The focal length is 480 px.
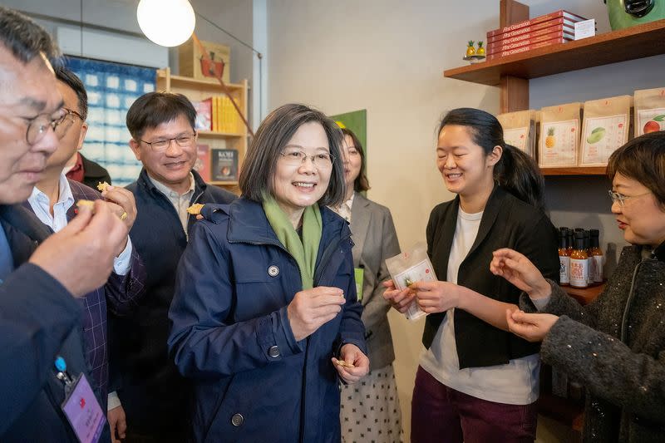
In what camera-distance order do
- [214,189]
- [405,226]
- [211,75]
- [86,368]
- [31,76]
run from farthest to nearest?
[211,75] → [405,226] → [214,189] → [86,368] → [31,76]

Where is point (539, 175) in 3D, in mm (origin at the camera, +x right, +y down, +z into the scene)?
(853, -189, 1999)

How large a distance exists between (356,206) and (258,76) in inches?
109

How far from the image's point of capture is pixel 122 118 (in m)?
4.91

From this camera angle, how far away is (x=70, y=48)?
15.6 ft

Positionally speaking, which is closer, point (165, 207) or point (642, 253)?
point (642, 253)

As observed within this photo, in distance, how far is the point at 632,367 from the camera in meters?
1.20

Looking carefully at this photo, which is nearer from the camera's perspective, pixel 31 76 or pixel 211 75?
pixel 31 76

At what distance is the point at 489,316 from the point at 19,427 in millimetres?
1415

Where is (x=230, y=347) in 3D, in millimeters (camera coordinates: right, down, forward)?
(-260, 323, 1237)

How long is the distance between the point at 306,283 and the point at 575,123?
1.40 metres

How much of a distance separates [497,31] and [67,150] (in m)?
1.88

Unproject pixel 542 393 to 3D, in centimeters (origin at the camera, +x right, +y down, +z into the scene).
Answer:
(98, 81, 227)

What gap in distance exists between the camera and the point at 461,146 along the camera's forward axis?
1908 millimetres

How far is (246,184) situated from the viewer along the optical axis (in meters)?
1.46

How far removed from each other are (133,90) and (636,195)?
478 centimetres

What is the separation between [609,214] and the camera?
2.18 metres

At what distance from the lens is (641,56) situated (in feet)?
6.70

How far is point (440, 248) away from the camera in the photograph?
6.68 ft

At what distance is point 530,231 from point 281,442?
3.68 feet

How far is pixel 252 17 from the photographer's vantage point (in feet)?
15.2

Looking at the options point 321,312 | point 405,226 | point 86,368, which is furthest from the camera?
point 405,226
